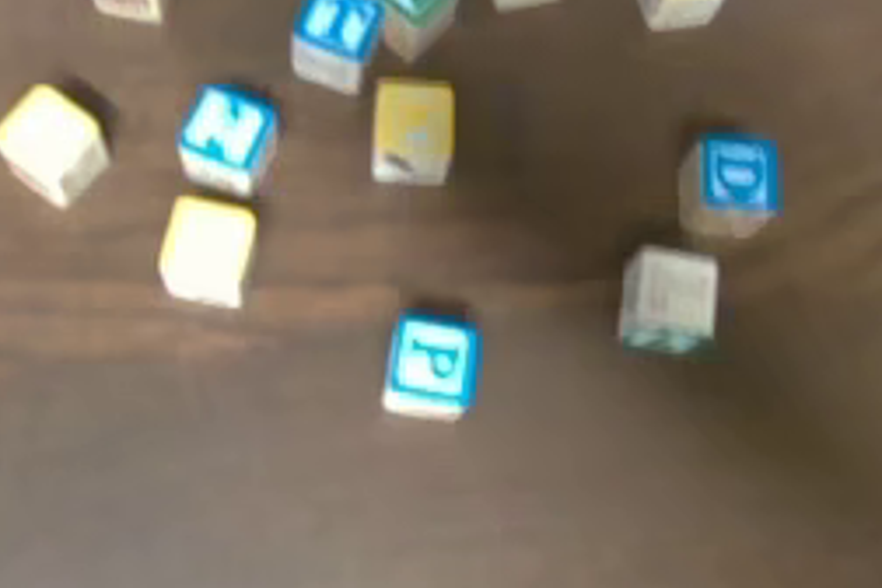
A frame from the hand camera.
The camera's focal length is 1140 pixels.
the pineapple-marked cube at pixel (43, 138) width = 4.0 cm
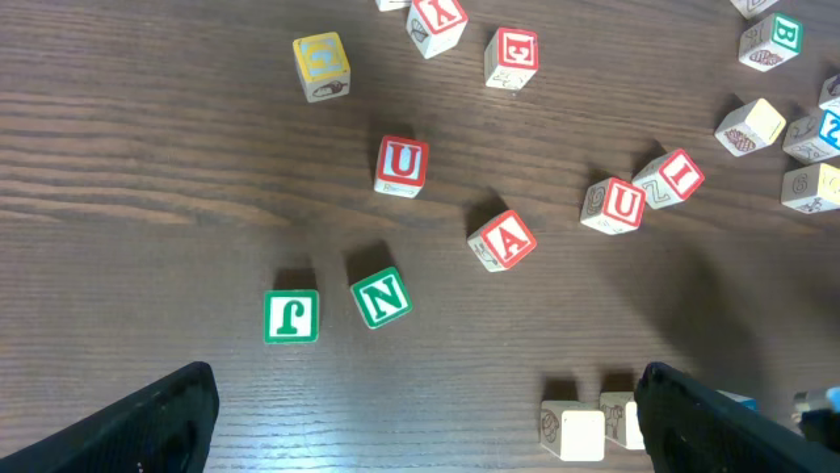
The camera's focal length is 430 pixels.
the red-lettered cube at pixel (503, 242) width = 4.0 cm
